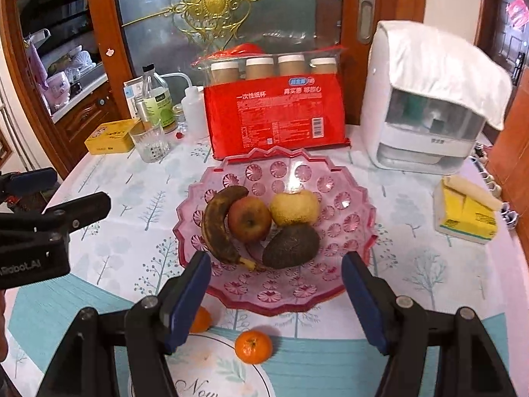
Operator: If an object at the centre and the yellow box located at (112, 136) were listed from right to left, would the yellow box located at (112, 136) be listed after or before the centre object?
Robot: after
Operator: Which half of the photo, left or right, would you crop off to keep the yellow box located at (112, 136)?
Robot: right
